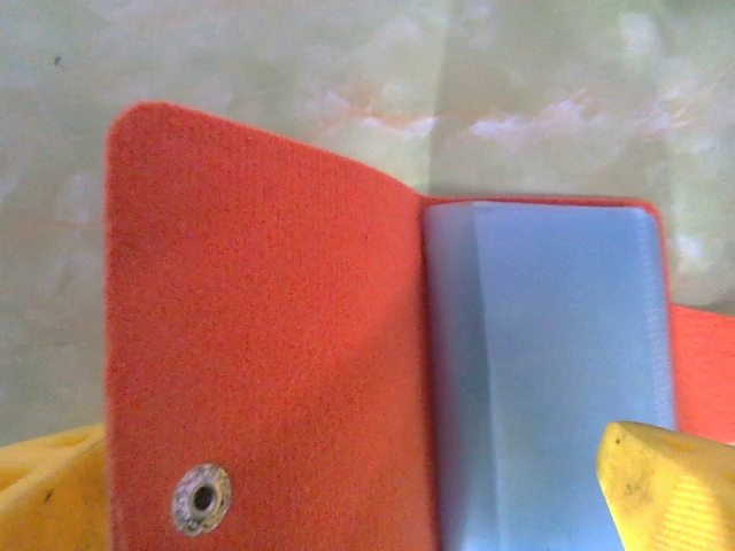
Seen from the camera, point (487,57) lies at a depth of 0.13 m.
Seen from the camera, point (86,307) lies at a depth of 0.10 m.
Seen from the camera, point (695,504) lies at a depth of 0.07 m.
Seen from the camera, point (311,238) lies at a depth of 0.08 m.
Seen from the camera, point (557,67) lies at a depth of 0.13 m.
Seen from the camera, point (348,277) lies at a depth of 0.09 m.
